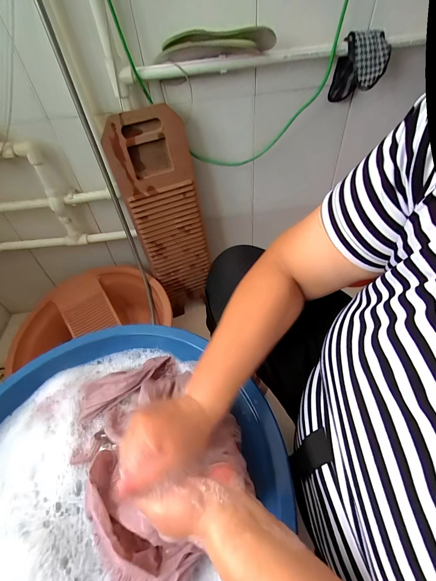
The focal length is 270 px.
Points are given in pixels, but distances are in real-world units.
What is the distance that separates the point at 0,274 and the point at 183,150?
88.8 cm

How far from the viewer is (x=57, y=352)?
493 millimetres

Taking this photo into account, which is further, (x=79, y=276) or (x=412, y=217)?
(x=79, y=276)

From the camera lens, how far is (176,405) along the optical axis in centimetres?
28.7

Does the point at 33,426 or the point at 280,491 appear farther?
the point at 33,426

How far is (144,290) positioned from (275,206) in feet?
1.752

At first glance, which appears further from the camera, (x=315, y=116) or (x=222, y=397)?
(x=315, y=116)

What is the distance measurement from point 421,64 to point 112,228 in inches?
35.03

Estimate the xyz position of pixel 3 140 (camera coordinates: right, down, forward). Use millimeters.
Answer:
(-531, -371, 677)

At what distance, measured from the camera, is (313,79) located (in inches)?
27.40

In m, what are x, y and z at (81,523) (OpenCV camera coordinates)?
(-0.182, 0.312, 0.367)

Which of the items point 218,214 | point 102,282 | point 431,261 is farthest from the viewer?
point 102,282

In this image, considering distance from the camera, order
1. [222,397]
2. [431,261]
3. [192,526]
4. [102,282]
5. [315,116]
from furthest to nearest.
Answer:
[102,282] → [315,116] → [222,397] → [192,526] → [431,261]

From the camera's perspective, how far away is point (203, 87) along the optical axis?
59.4cm

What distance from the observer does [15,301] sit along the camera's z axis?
46.06 inches

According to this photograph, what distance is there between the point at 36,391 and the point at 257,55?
0.773 m

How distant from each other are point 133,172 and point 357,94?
0.567 metres

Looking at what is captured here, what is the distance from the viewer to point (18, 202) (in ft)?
2.530

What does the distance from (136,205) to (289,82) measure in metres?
0.488

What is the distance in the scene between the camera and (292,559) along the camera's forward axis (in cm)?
21.4

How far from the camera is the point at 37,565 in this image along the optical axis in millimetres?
335

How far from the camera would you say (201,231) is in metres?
0.836

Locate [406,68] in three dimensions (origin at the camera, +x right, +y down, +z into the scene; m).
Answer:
(0.413, -0.486, 0.600)
